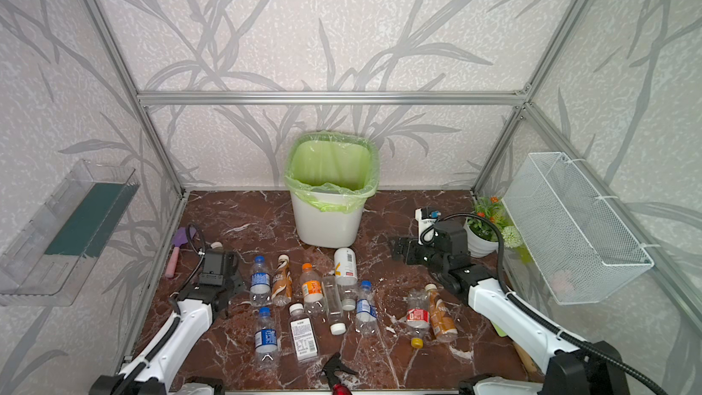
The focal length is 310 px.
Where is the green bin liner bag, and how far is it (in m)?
(335, 172), 1.063 m
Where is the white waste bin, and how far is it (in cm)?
(316, 225), 97.5 cm
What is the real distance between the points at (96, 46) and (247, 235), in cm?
67.1
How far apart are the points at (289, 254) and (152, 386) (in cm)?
64.2
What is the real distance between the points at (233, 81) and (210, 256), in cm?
57.1
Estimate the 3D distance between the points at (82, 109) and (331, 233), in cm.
74.4
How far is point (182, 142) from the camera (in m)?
1.119
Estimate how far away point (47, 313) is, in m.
0.672
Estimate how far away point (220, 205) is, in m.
1.197
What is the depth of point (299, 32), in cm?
84.9
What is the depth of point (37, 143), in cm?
64.5
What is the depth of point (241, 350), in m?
0.848
